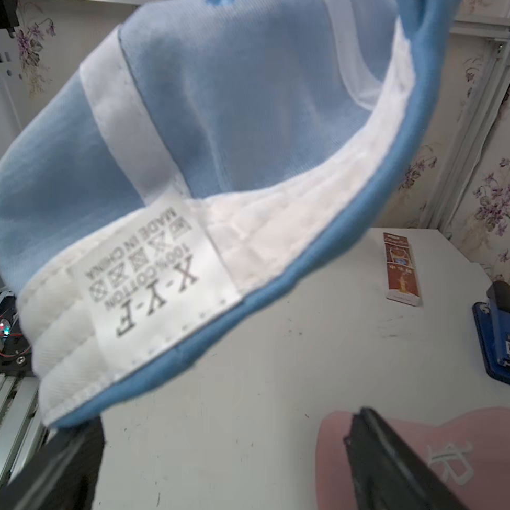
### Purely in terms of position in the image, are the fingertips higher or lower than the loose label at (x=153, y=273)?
lower

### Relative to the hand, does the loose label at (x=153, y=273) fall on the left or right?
left

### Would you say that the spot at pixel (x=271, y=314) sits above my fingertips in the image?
yes

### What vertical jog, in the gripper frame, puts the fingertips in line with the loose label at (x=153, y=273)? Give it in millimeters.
up 40

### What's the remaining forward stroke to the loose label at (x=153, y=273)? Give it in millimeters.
9

